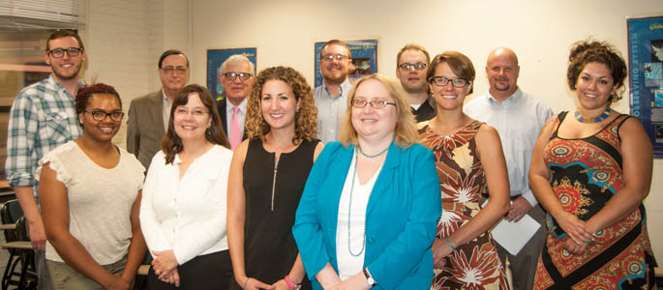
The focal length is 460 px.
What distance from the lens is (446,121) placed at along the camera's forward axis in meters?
2.20

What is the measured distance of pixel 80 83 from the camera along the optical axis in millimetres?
3133

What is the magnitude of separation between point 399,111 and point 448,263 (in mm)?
747

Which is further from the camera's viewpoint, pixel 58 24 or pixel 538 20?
pixel 58 24

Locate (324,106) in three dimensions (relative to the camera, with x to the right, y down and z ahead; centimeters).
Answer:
(-5, -30, 355)

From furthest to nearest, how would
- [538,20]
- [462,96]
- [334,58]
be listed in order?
[538,20]
[334,58]
[462,96]

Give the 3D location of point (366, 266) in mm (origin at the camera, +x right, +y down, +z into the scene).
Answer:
(132, 459, 1721)

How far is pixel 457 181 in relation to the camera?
6.82 ft

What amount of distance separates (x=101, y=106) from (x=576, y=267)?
258 cm

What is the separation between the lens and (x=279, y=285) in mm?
1987

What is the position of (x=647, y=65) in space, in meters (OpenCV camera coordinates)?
(2.70, -0.68, 3.89)

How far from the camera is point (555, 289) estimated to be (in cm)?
230

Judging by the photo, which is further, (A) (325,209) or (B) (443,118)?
(B) (443,118)

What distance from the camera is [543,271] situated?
7.79 ft

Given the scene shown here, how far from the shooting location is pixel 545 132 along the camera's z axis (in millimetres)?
2568

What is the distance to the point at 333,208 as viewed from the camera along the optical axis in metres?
1.75

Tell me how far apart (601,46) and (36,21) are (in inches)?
217

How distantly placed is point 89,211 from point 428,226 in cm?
174

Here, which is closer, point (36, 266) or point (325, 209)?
point (325, 209)

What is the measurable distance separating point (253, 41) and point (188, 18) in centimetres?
102

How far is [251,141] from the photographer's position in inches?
87.1

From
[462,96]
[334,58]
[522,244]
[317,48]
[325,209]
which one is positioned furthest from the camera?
[317,48]

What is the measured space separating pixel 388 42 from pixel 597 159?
290cm
